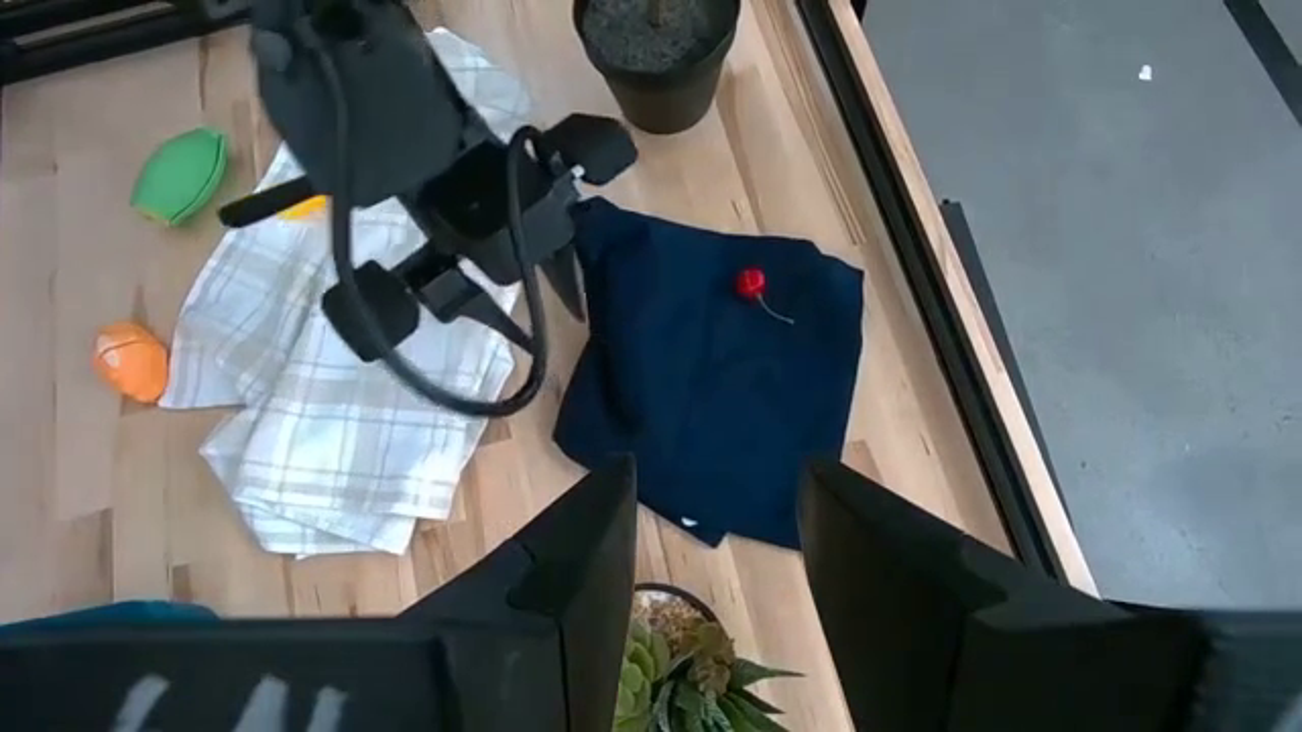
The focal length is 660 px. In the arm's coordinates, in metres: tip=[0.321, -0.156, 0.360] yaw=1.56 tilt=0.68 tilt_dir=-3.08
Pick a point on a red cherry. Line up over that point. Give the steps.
Red cherry: at (753, 283)
Spot straight below the gripper: (714, 557)
Gap right in the picture ≈ 0.034 m
Gap up in the picture ≈ 0.196 m
Picture right, in the arm's axes = (cos(yaw), sin(yaw)) = (cos(1.56), sin(1.56)) = (0.011, 1.000)
Picture up, in the arm's axes = (-sin(yaw), cos(yaw)) = (-1.000, 0.011)
Move = gap right × picture right + gap up × picture up = 0.034 × (0.011, 1.000) + 0.196 × (-1.000, 0.011) = (-0.196, 0.036) m
Goal = tip + move = (0.321, -0.156) + (-0.196, 0.036) = (0.125, -0.120) m
Length of the move = √((-0.196)² + 0.036²) = 0.199 m
Lined up already (within 0.02 m)? 0.199 ≥ 0.02, so no
